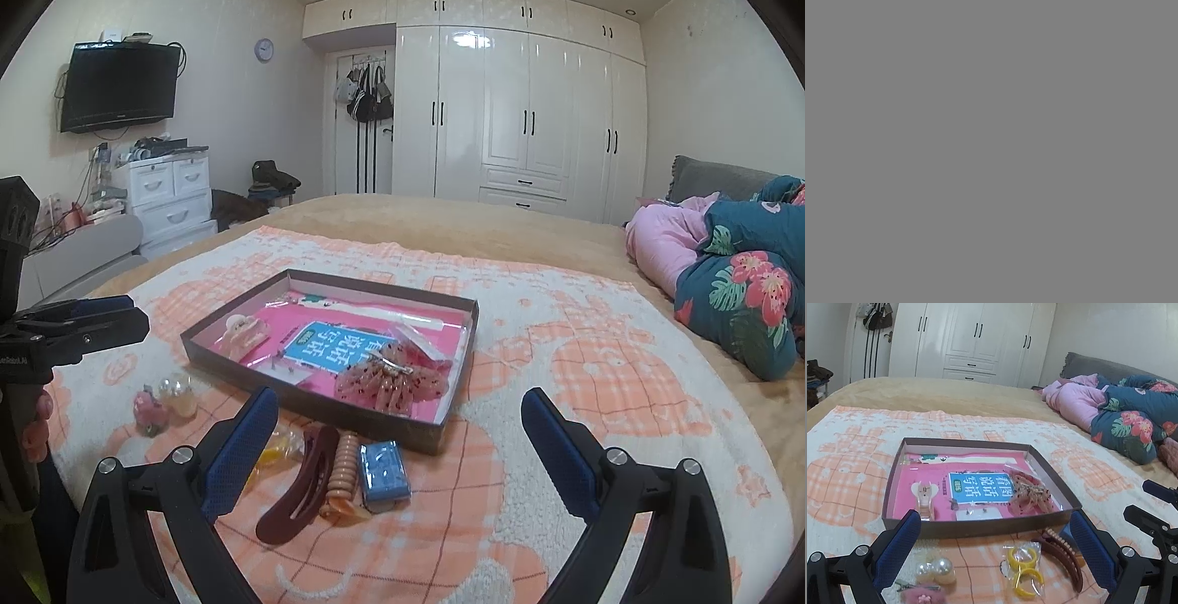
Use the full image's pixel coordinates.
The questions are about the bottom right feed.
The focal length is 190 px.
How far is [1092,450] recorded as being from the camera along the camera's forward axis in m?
0.625

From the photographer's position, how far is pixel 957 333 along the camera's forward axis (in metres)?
2.223

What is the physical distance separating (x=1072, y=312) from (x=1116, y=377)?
5.030 ft

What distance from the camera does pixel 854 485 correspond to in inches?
10.13

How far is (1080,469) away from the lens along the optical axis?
47.9 cm

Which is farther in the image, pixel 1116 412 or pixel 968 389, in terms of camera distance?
pixel 968 389

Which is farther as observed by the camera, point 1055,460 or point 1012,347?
point 1012,347

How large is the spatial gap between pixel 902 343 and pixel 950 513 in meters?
2.665

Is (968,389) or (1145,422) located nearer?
(1145,422)

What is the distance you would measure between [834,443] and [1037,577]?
50.7cm

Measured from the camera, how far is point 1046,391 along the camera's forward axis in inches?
56.89

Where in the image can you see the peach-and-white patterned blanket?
[826, 480]

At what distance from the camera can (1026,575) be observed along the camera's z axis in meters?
0.188

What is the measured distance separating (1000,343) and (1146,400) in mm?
2374

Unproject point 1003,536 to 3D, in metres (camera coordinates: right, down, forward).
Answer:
(0.015, 0.117, 0.246)

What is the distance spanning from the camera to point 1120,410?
75.0cm

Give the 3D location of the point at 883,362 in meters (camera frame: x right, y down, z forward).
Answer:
(-1.775, -1.500, 2.442)

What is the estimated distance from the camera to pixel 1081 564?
20.8cm
